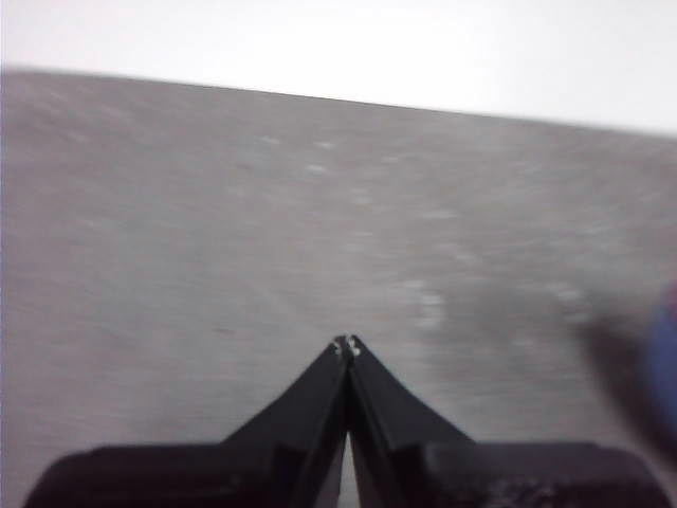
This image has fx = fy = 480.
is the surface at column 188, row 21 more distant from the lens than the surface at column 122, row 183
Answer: Yep
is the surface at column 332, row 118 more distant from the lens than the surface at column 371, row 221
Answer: Yep
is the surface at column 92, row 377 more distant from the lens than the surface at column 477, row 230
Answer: Nope
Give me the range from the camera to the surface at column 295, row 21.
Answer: Roughly 0.700 m
